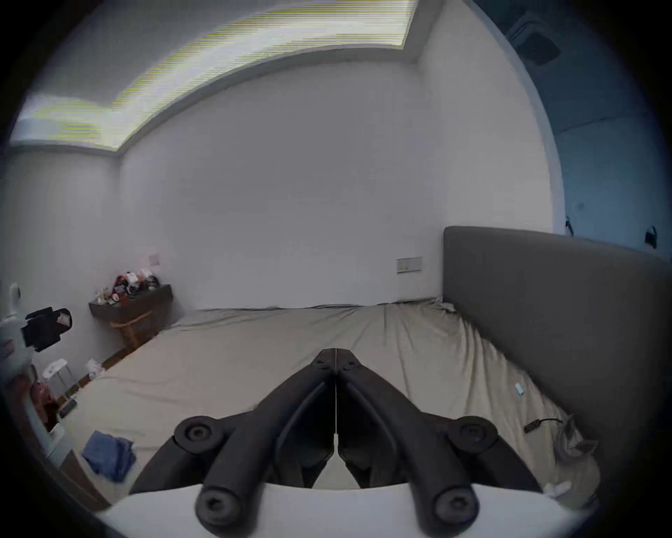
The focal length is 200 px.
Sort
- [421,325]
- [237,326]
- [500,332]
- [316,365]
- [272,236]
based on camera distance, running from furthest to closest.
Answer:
[272,236]
[237,326]
[421,325]
[500,332]
[316,365]

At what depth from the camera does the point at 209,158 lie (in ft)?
3.81

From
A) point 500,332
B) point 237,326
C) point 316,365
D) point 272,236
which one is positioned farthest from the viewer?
point 272,236

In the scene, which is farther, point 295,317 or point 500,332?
point 295,317

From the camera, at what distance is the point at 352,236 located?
1252 millimetres

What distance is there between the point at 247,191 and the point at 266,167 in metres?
0.20

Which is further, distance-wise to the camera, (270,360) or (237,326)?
(237,326)

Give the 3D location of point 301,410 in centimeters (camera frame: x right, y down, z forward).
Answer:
(-1.3, 5.1, 6.0)

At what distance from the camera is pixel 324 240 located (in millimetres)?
1264

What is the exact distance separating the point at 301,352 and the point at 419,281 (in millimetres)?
910

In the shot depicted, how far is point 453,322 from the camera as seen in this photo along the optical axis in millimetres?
949

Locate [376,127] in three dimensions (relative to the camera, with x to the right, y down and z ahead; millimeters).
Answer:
(269, -938, 1085)

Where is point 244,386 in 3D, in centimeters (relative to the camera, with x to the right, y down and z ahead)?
(-34.8, 44.3, 62.2)

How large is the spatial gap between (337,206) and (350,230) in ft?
0.57

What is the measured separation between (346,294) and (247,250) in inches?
29.44

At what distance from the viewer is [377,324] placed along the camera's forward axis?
1.05 meters

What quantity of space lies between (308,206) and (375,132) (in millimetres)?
673

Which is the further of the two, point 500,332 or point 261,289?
point 261,289

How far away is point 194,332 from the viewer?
1.03 meters

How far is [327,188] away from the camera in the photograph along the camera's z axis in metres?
1.19

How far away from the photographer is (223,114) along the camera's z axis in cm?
107.9

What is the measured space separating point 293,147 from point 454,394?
5.023 ft

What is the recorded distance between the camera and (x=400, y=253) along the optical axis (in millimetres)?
1260
